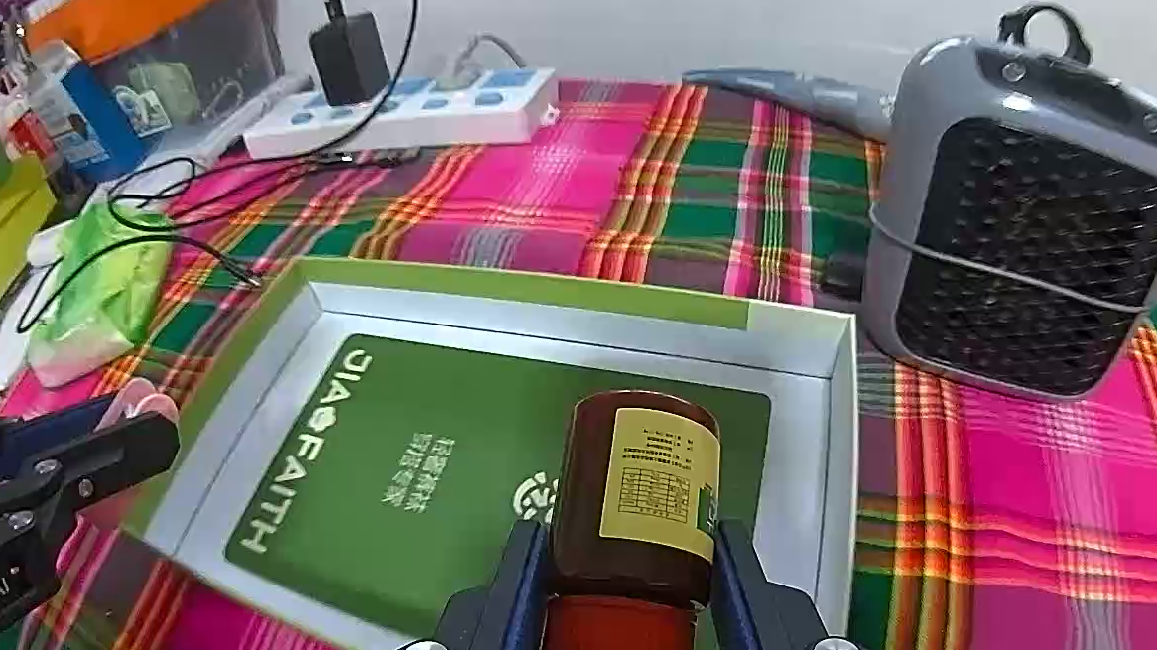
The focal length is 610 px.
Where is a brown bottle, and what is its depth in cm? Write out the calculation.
Location: (639, 479)
Edge pixels: (552, 537), (712, 553)
Size in the image = √((712 - 552)² + (553 - 537)²) = 161 px
True size ≈ 2.8 cm
Depth = focal length × true size / size in the image = 610 × 2.8 / 161 = 10.6 cm
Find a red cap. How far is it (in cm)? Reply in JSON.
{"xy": [623, 649], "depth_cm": 9.0}
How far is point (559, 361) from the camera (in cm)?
23.9
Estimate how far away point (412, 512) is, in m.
0.201
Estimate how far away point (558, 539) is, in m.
0.102
